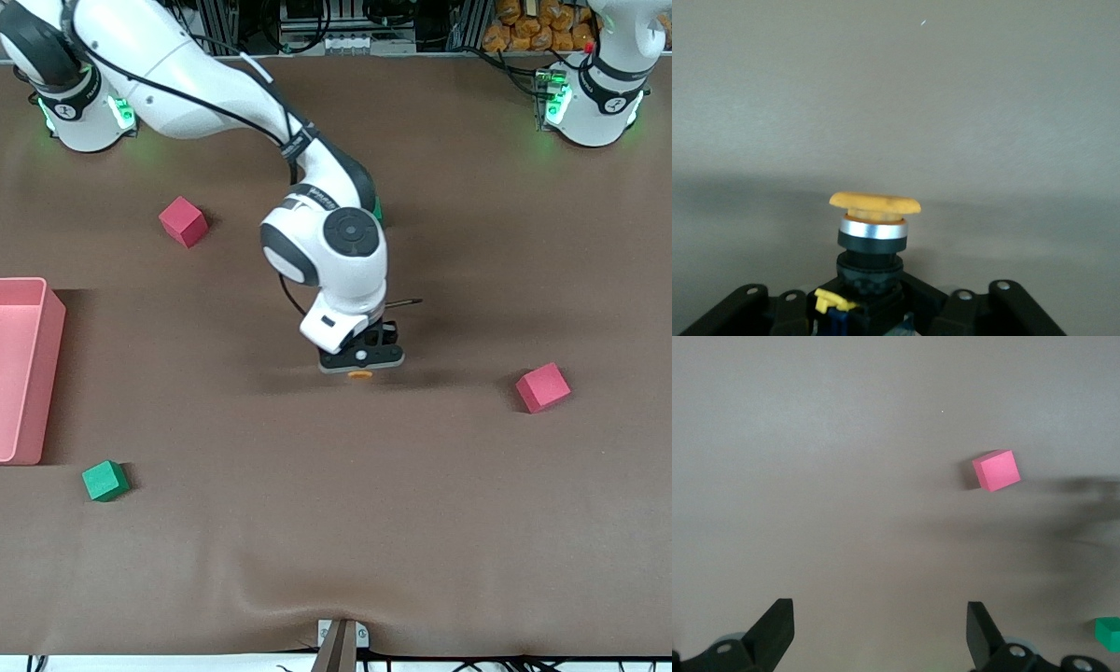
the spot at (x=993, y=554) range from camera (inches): 25
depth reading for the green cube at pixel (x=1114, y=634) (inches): 24
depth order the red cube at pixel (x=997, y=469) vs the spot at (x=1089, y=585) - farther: spot at (x=1089, y=585)
